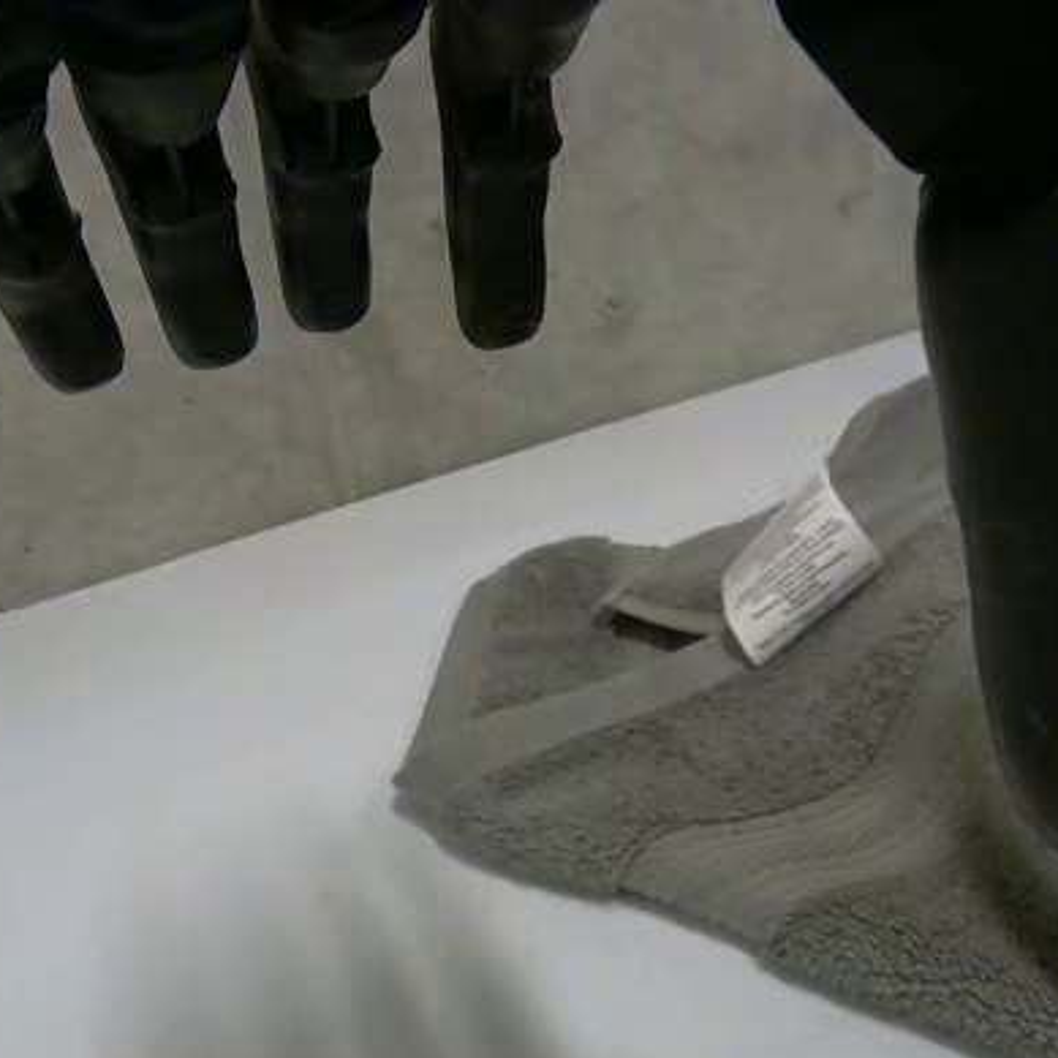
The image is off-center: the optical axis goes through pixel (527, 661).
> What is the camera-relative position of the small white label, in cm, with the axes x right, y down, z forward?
(8.0, -3.0, 30.0)
